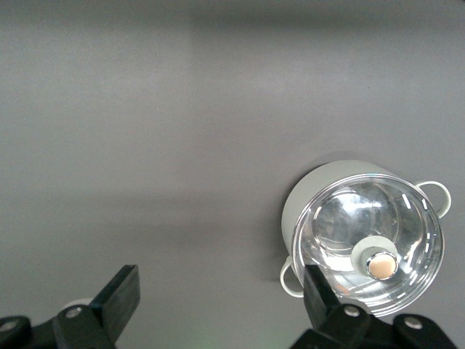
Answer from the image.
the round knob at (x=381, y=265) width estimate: 0.042 m.
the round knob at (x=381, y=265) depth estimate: 0.391 m.
